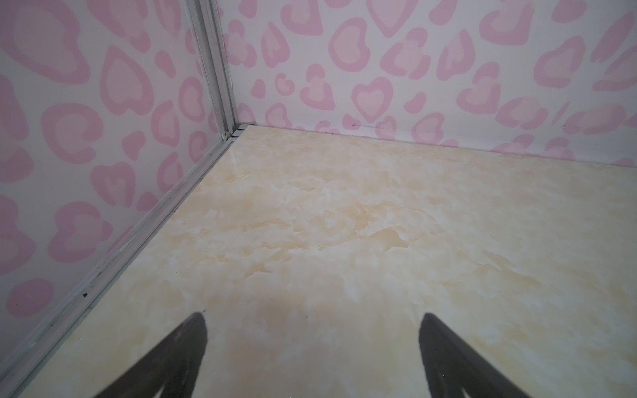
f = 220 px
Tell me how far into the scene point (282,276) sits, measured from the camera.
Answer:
8.7 in
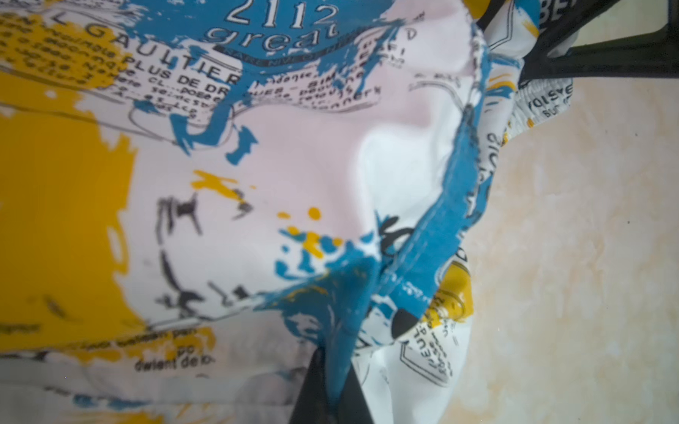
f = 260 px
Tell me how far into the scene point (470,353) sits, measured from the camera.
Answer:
7.2 in
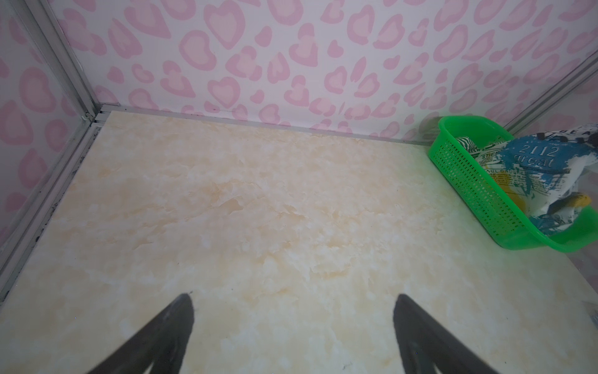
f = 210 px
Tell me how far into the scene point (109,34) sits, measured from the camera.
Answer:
15.2 in
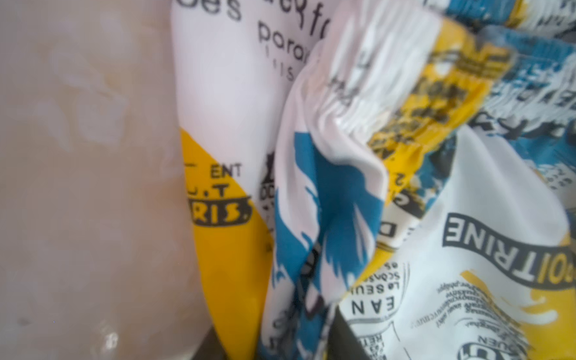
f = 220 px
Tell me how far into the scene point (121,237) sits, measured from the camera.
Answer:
2.9 in
